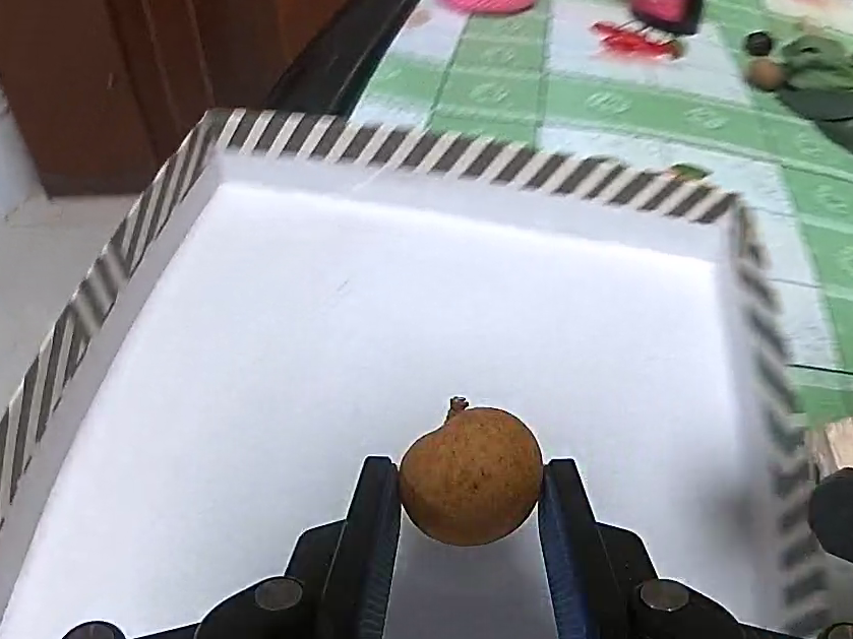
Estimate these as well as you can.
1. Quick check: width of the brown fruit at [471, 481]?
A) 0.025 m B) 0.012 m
A
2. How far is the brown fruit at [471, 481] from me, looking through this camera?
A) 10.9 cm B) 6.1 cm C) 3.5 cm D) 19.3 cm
A
